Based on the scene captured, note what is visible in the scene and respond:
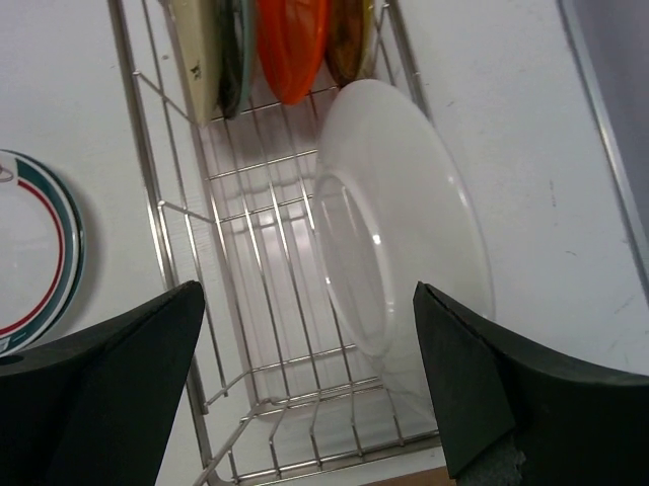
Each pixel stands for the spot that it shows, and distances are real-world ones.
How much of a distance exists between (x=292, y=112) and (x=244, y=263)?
149 millimetres

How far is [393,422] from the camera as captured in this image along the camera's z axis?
0.354m

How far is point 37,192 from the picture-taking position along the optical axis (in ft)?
1.231

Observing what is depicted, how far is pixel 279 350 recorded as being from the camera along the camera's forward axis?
35.5 centimetres

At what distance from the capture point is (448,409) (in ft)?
0.363

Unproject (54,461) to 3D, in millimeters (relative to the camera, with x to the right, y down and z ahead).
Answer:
(-49, 38, 70)

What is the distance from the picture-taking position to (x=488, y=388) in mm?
85

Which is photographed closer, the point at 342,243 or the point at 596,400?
the point at 596,400

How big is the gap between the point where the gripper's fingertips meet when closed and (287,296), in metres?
0.214

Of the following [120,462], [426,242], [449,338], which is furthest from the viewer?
[426,242]

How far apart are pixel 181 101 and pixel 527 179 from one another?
13.46 inches

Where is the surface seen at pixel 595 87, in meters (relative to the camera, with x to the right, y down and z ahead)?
(0.260, -0.155, 0.377)

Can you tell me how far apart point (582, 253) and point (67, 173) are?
1.637ft

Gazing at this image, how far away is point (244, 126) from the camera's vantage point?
0.375m

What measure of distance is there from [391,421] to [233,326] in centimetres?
16.8

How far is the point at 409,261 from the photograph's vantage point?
177 millimetres

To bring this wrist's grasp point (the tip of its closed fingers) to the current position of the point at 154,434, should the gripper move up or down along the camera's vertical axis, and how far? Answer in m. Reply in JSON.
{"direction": "down", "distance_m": 0.035}

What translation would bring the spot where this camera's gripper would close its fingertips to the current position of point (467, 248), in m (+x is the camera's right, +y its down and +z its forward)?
(0.061, -0.017, 0.003)

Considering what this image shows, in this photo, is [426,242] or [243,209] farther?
[243,209]

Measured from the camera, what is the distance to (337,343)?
0.353m

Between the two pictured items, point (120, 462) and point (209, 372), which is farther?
point (209, 372)

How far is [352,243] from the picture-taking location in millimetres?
225

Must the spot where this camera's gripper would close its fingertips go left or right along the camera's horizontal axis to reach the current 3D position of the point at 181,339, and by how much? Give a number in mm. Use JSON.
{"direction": "left", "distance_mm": 40}

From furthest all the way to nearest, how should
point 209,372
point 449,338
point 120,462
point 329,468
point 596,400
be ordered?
point 209,372, point 329,468, point 449,338, point 120,462, point 596,400

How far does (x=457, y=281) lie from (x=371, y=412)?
23.9cm

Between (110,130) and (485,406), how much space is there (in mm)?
426

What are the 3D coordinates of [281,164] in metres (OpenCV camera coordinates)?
(-0.040, -0.079, 0.370)
